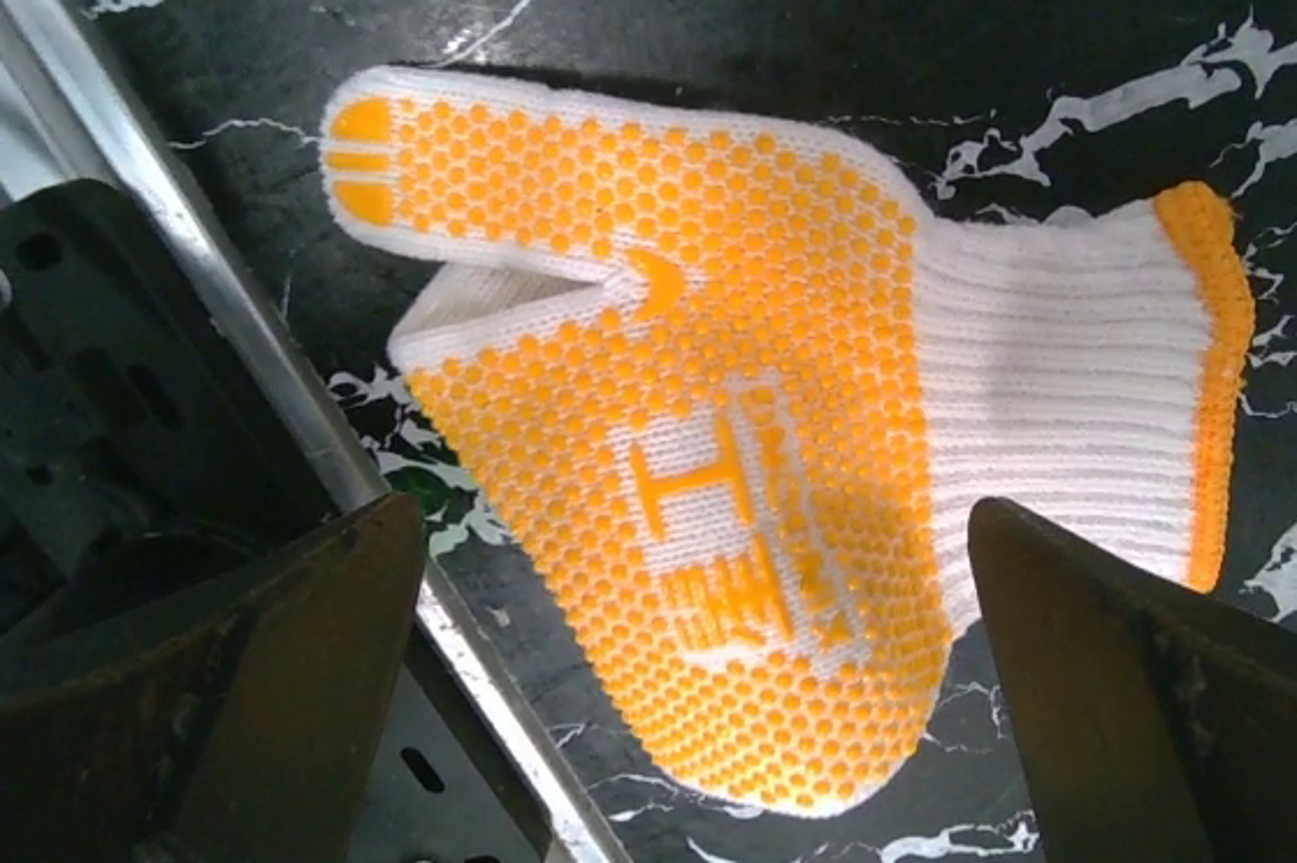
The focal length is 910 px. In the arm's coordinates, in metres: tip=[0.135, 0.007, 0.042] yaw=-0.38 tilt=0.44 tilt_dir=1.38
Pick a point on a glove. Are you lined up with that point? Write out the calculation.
Glove: at (734, 383)
Spot straight below the gripper: (695, 511)
Gap right in the image ≈ 0.005 m
Gap up in the image ≈ 0.018 m
Image right, in the arm's axes = (cos(yaw), sin(yaw)) = (cos(-0.38), sin(-0.38)) = (0.929, -0.371)
Image up, in the arm's axes = (-sin(yaw), cos(yaw)) = (0.371, 0.929)
Move = gap right * image right + gap up * image up = 0.005 * (0.929, -0.371) + 0.018 * (0.371, 0.929) = (0.011, 0.015) m
Goal = tip + move = (0.135, 0.007) + (0.011, 0.015) = (0.146, 0.022) m
Distance to move = sqrt(0.011^2 + 0.015^2) = 0.019 m
Lined up (within 0.02 m)? 0.019 < 0.02, so yes
